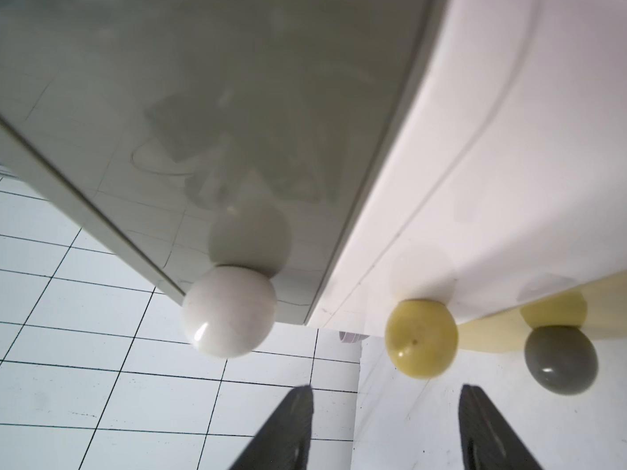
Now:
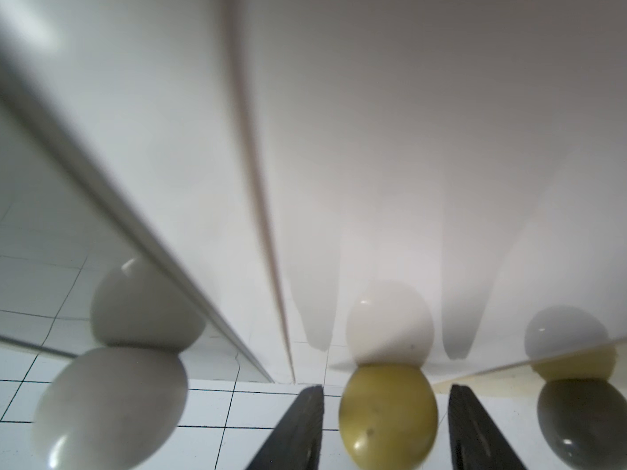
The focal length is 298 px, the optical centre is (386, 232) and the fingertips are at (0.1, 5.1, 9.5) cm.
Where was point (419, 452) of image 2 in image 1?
[446, 361]
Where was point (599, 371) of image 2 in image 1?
[573, 320]
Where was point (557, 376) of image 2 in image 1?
[541, 323]
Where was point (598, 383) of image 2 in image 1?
[572, 330]
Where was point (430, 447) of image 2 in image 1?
[453, 361]
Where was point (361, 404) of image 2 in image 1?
[408, 323]
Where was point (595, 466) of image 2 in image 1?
[565, 386]
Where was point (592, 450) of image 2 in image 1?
[563, 375]
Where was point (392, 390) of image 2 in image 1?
[430, 316]
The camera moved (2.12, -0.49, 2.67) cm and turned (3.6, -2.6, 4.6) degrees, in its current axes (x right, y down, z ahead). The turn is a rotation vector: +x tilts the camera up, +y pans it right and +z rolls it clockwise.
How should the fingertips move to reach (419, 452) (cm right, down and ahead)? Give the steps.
Same point in image 1: (446, 361)
Lens distortion: small
With the camera's turn undone = (446, 361) rotated by (-3.6, 2.6, -4.6) degrees = (474, 379)
Parallax in y = 379 - 452 = -73 px
Pixels from centre = 379 - 232 = 147 px
Depth = (focal length · move down - pixels from centre · move ahead) / parallax = (298 · (-0.49) - 147 · 2.67) / (-73) = (-146.02 - 392.49) / (-73) = -538.51 / (-73) = 7.4 cm
Right of the camera ≈ 0.8 cm
Down from the camera ≈ 5.1 cm
From the fingertips = (right, down, depth) - fingertips = (0.8, 5.1, 7.4) - (0.1, 5.1, 9.5) = (0.7, 0.0, -2.1) cm
Is that point where the fingertips would close? yes
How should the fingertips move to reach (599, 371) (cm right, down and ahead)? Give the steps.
Same point in image 1: (573, 320)
Lens distortion: small
With the camera's turn undone = (573, 320) rotated by (-3.6, 2.6, -4.6) degrees = (604, 327)
Parallax in y = 327 - 371 = -44 px
Pixels from centre = 327 - 232 = 95 px
Depth = (focal length · move down - pixels from centre · move ahead) / parallax = (298 · (-0.49) - 95 · 2.67) / (-44) = (-146.02 - 253.65) / (-44) = -399.67 / (-44) = 9.1 cm
Right of the camera ≈ 6.5 cm
Down from the camera ≈ 4.0 cm
From the fingertips = (right, down, depth) - fingertips = (6.5, 4.0, 9.1) - (0.1, 5.1, 9.5) = (6.4, -1.1, -0.4) cm
Is that point where the fingertips would close? no
